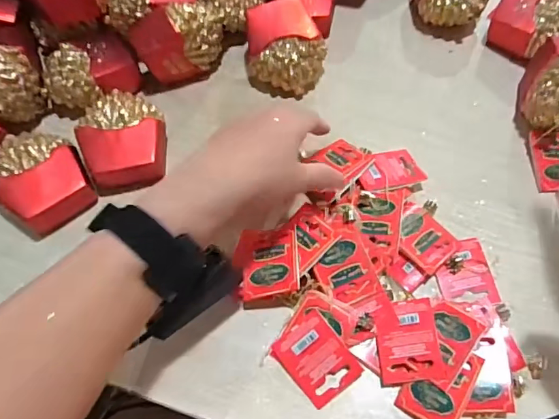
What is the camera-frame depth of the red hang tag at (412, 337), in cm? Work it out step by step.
Edges: (408, 300), (408, 383)
True size parallel to the image plane ≈ 6.3 cm
Size in pixels = 383 - 300 = 83 px
Focal length ≈ 470 px
Depth = focal length · true size / size in pixels = 470 · 6.3 / 83 = 35.7 cm
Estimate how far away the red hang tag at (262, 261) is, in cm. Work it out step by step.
Edges: (267, 231), (267, 301)
True size parallel to the image plane ≈ 5.7 cm
Size in pixels = 301 - 231 = 70 px
Depth = focal length · true size / size in pixels = 470 · 5.7 / 70 = 38.3 cm
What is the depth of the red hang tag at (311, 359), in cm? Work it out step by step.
Edges: (286, 328), (341, 394)
True size parallel to the image plane ≈ 6.4 cm
Size in pixels = √((341 - 286)² + (394 - 328)²) = 86 px
Depth = focal length · true size / size in pixels = 470 · 6.4 / 86 = 35.0 cm
